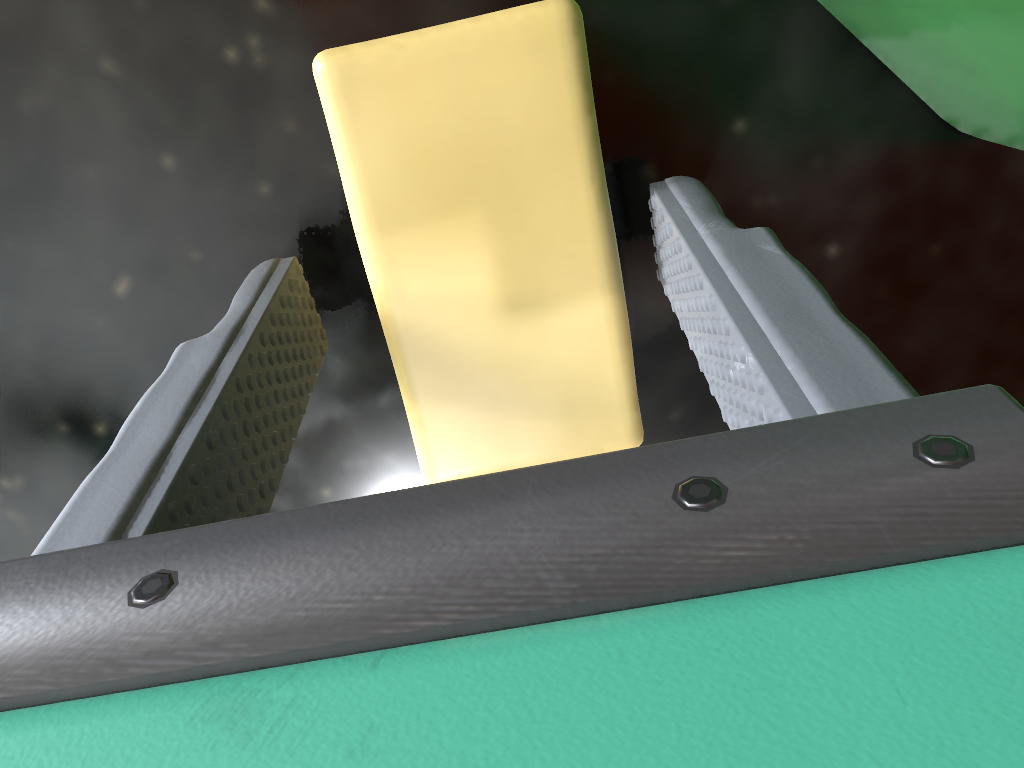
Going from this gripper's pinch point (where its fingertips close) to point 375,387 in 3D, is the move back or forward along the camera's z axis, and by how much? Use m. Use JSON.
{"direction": "forward", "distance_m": 0.033}

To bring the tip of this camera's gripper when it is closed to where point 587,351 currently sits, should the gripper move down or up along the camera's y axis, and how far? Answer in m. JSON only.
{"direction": "down", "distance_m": 0.020}

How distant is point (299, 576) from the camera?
70mm

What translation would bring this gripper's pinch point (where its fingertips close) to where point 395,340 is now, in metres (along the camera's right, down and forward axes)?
(-0.019, 0.017, -0.008)

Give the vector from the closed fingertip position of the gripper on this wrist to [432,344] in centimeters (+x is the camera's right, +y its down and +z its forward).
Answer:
(-1.0, 1.8, -0.8)

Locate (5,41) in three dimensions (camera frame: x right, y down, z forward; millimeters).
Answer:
(-116, -79, 183)

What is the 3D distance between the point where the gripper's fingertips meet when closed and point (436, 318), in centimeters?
1.9

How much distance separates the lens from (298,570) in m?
0.071

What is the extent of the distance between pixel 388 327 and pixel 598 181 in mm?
55

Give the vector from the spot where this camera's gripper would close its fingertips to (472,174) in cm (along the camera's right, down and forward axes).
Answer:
(-0.1, -1.6, -2.1)

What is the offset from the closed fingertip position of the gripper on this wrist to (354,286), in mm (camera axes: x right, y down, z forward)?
(-34, 2, 23)

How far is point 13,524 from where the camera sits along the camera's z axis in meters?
0.227

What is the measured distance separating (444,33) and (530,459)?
93 mm

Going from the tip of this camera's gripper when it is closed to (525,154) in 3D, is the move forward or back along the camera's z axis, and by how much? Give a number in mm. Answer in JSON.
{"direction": "back", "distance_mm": 22}

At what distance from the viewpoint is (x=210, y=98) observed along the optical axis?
189mm

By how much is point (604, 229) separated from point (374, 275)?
50mm

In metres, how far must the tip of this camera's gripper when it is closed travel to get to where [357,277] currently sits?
0.039

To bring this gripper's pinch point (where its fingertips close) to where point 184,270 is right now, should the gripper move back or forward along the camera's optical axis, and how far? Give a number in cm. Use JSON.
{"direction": "forward", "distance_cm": 1.9}

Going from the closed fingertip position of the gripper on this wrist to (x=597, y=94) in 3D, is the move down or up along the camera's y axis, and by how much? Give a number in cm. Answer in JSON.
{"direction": "up", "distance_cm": 4.3}

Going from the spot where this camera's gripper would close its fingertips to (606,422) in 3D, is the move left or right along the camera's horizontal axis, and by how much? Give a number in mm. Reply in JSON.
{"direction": "right", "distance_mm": 29}
